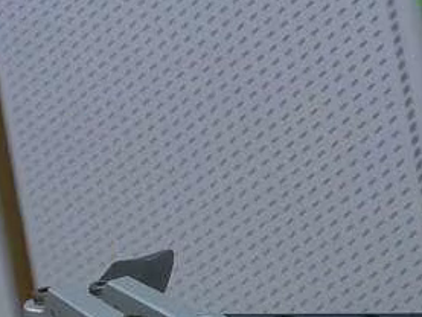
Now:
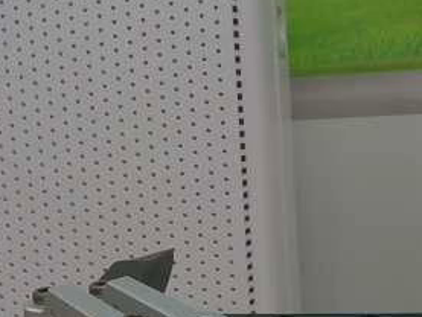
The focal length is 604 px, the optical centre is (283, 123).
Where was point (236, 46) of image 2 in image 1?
out of view
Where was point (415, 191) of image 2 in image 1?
out of view
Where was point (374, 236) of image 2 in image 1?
out of view
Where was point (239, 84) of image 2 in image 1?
out of view
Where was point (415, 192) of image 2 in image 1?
out of view
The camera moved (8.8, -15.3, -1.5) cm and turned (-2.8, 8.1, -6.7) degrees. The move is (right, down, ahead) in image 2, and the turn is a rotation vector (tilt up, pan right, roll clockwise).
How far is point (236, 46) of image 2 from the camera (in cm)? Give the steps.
Match in image 1: out of view, so can't triangulate
Depth by eye ≈ 66.9 cm
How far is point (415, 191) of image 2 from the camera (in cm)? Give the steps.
Match in image 1: out of view, so can't triangulate
Depth by eye ≈ 117.2 cm
